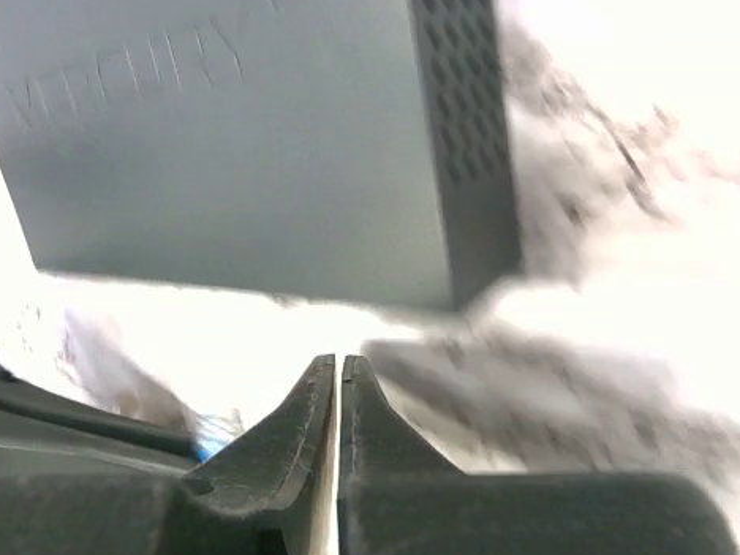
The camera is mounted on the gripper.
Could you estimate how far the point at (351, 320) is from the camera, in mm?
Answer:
From the viewpoint of this photo, the point at (351, 320) is 151 mm away.
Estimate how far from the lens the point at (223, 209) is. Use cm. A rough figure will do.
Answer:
The distance from the camera to the point at (223, 209) is 13 cm.
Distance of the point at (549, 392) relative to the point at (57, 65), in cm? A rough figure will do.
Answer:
Measured point to point, the point at (57, 65) and the point at (549, 392) are 13 cm apart.
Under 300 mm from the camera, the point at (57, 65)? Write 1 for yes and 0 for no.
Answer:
1
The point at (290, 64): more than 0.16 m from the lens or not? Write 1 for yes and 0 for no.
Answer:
0
